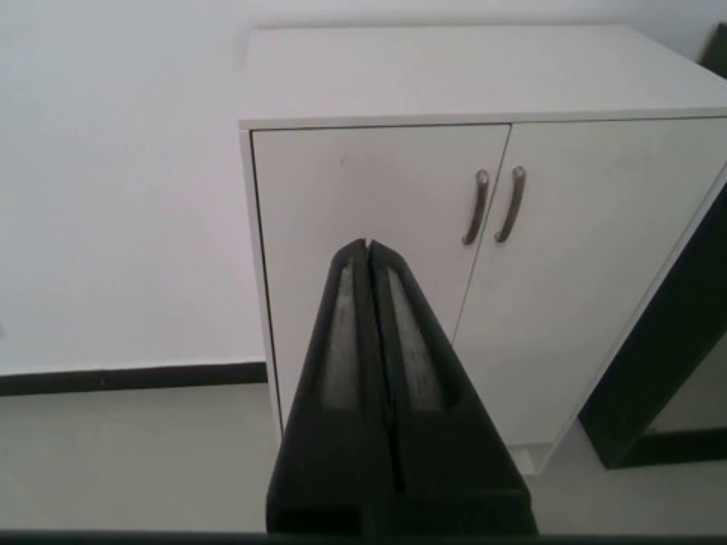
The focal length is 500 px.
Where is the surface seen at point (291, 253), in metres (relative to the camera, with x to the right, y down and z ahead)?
(-0.076, -0.020, 0.511)

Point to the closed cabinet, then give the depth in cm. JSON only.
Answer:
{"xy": [602, 227], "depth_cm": 56.5}

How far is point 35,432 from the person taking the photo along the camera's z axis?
0.963m

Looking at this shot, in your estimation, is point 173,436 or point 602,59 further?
point 173,436

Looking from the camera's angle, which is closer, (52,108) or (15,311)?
(52,108)

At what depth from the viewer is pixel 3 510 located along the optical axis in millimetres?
861

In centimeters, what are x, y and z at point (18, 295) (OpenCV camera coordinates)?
(-62.1, 4.2, 84.3)

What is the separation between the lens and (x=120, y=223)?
773 mm

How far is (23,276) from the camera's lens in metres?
0.815

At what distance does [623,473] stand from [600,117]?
0.845m

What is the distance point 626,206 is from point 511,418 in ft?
1.363

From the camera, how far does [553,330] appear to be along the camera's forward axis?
2.231 ft

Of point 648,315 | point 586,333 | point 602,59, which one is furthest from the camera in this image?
point 648,315

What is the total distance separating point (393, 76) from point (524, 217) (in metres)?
0.200

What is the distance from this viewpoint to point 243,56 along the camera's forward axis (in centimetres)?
63.4

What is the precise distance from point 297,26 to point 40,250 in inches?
21.87

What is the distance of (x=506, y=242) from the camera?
55.9 centimetres

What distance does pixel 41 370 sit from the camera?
97.4 centimetres
